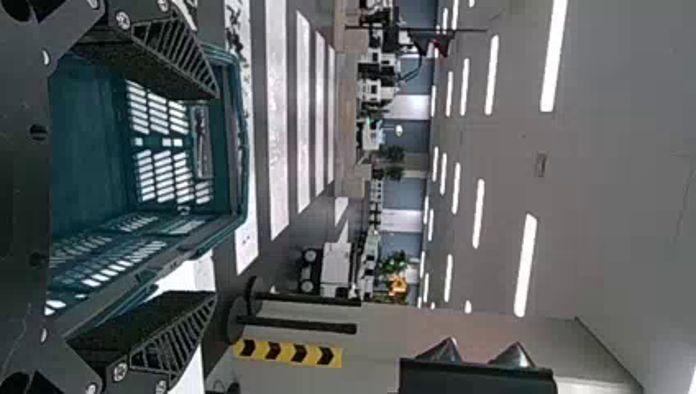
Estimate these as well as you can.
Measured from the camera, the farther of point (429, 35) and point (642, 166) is point (429, 35).
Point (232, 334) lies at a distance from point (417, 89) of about 12.06 meters.
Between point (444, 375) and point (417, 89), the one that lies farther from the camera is point (417, 89).
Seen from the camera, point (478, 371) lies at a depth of 1.66 meters.
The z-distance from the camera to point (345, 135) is 6.90 meters.
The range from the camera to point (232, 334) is 2.44 meters.
